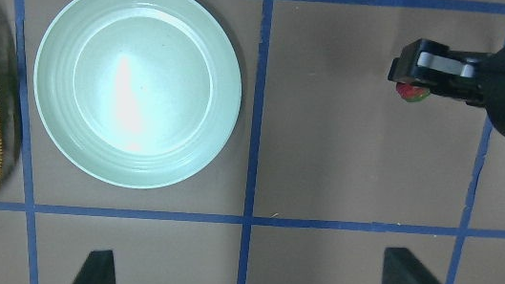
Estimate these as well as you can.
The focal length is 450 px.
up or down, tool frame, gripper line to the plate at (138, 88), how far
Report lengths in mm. You need 39mm up.
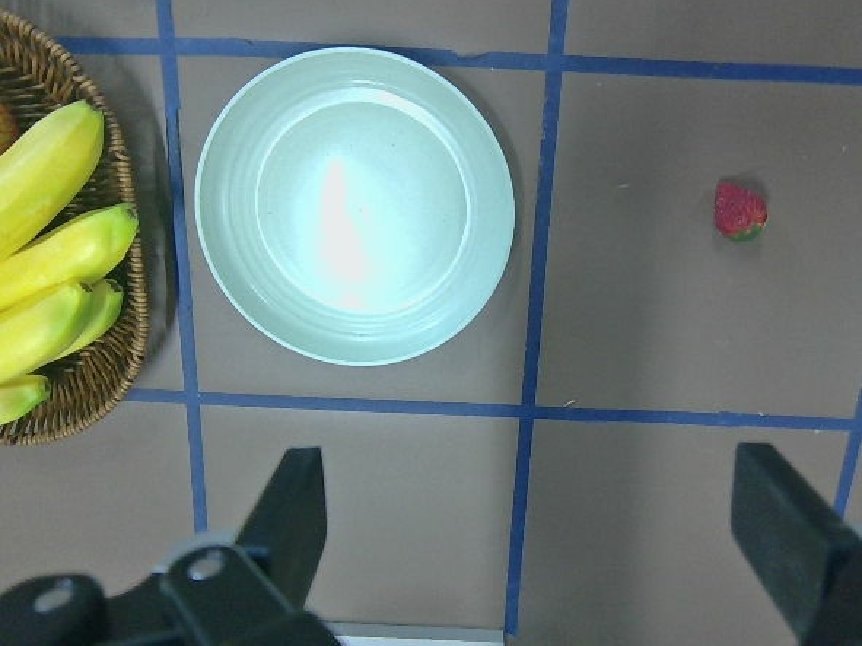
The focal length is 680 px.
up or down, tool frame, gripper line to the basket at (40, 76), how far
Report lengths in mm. You need 115mm up.
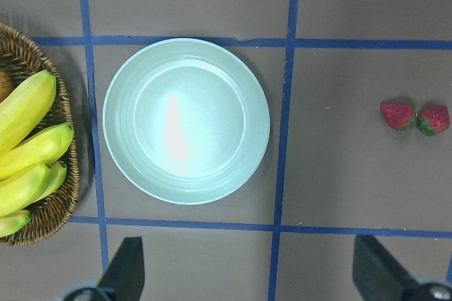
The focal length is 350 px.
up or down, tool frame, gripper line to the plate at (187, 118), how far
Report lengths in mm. You need 30mm up.
